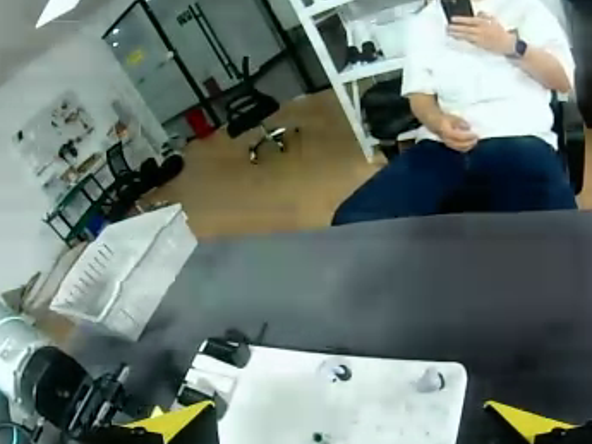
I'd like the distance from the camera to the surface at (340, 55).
It's roughly 283.8 centimetres from the lens.
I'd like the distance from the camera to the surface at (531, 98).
It's roughly 79.6 centimetres from the lens.
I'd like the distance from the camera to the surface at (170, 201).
It's roughly 350.9 centimetres from the lens.
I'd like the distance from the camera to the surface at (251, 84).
It's roughly 282.6 centimetres from the lens.
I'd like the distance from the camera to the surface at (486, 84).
It's roughly 84.2 centimetres from the lens.
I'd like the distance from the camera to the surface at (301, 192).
It's roughly 226.7 centimetres from the lens.
